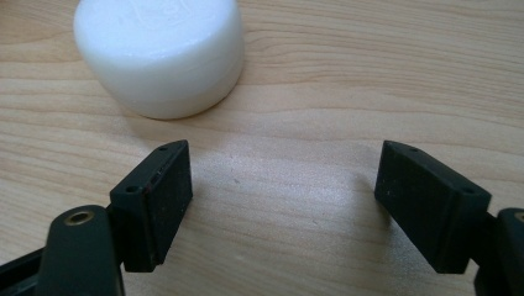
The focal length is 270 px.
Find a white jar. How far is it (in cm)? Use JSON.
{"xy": [160, 54], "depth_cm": 9.1}
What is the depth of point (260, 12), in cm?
15.6
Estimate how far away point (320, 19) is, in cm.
15.3
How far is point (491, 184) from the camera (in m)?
0.11
